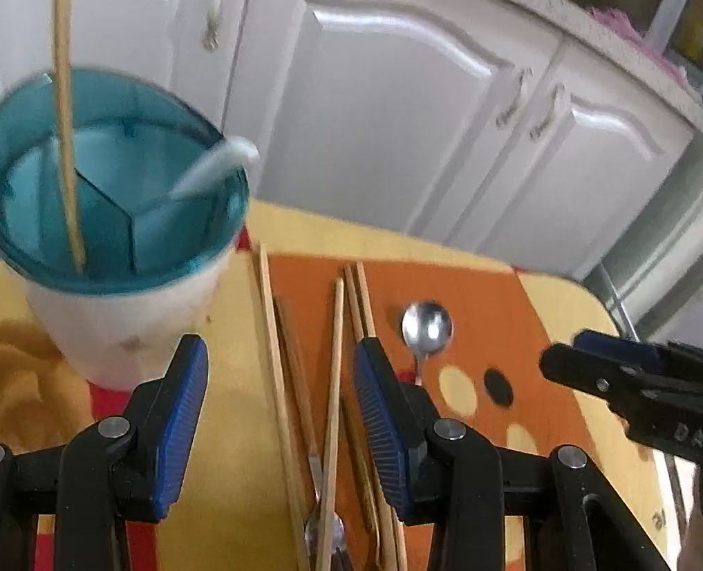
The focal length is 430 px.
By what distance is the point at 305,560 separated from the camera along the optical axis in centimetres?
19.1

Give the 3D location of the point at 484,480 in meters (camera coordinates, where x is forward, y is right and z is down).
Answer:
(0.070, 0.025, 0.036)

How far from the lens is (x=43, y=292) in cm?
12.4

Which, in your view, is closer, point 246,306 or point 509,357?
point 246,306

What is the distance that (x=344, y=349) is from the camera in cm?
28.8

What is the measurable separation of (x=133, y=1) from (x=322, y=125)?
32.5cm

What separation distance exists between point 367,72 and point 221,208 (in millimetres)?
444

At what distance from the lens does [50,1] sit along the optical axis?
0.365m

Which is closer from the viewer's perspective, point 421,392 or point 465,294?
point 421,392

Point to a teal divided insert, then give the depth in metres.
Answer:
(112, 204), 0.185 metres

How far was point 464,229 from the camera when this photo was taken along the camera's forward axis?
79.2cm

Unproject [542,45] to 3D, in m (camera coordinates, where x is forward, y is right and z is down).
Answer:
(0.507, 0.297, -0.335)

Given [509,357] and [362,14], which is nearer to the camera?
[509,357]

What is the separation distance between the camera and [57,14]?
0.131 m

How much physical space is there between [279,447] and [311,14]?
490 millimetres

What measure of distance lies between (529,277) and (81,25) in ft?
2.099

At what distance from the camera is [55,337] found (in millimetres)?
166

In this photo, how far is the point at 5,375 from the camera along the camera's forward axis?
18.4 centimetres

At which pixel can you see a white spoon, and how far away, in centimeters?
[209,173], 18.1 centimeters
